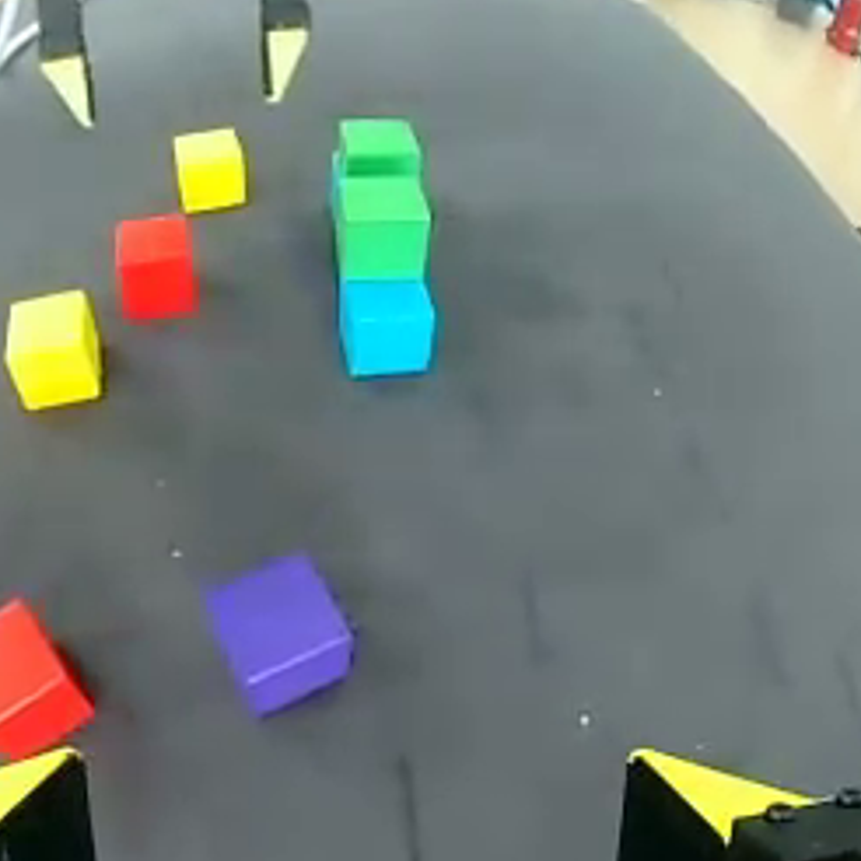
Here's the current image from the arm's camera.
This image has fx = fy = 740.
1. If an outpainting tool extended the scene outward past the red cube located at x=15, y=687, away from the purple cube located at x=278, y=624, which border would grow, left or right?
Left
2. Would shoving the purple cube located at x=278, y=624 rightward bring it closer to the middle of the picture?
Yes
